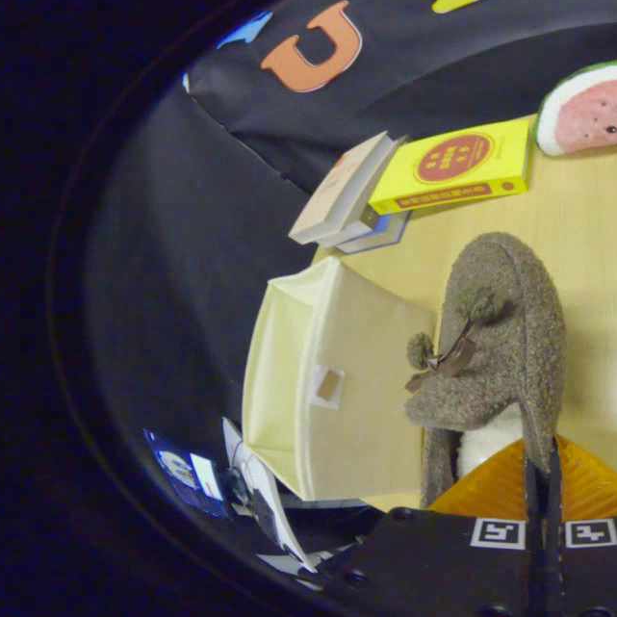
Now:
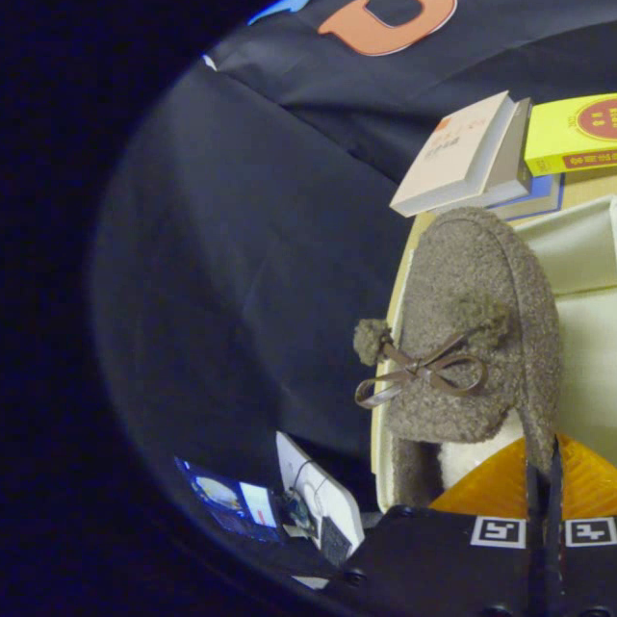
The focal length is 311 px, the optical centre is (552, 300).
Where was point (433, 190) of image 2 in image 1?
[311, 226]
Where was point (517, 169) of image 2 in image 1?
[363, 211]
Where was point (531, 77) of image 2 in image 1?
[422, 110]
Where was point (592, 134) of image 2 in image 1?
[421, 177]
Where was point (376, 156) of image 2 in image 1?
[305, 179]
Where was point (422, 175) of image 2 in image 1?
[309, 212]
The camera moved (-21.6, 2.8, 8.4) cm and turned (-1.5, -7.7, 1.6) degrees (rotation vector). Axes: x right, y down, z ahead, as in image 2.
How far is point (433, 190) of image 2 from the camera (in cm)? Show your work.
In image 1: (311, 226)
Lens distortion: too large to triangulate
Depth ≈ 38.9 cm
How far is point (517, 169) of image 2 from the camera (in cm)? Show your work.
In image 1: (363, 211)
Lens distortion: too large to triangulate
Depth ≈ 38.3 cm
